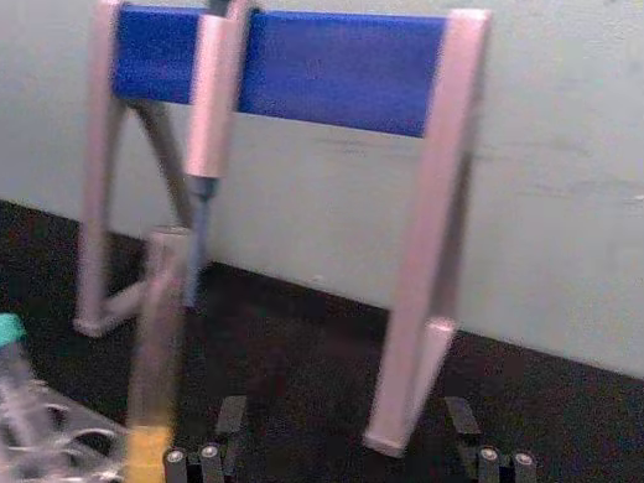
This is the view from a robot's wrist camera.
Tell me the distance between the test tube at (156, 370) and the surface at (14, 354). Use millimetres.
87 mm.

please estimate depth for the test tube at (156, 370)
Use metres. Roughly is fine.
0.21 m.

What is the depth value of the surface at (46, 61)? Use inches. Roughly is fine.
23 in.

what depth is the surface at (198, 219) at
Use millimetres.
349 mm.

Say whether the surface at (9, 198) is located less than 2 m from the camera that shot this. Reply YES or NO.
YES.

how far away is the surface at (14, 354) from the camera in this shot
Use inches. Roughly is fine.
9 in.

